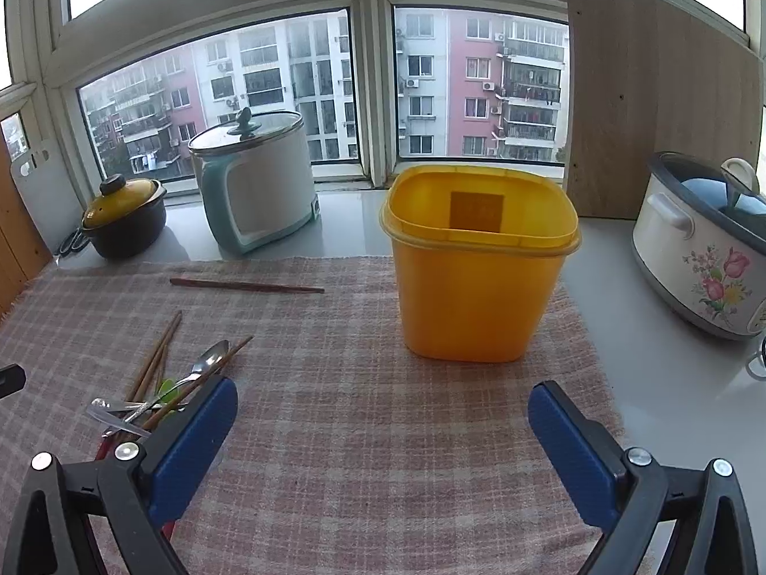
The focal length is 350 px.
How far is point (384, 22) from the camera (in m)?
0.432
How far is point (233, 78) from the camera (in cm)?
52.4
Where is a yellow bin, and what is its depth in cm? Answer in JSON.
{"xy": [483, 241], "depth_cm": 20.8}
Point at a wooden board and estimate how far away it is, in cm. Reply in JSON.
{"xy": [623, 80], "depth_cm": 38.2}
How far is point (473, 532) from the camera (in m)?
0.186
